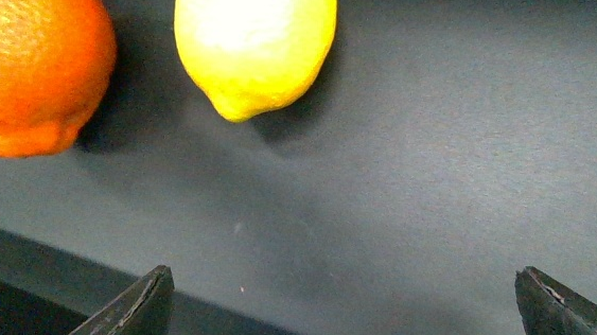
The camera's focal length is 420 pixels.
[request] In a photo editor, should I drag the lemon seen at x=256, y=17 left or right to bring it horizontally closer to the orange seen at x=31, y=46?
[reply] left
[request] Assuming x increases rightward, does the orange seen at x=31, y=46 have a smaller x-coordinate than the image's centre pixel?
[reply] yes
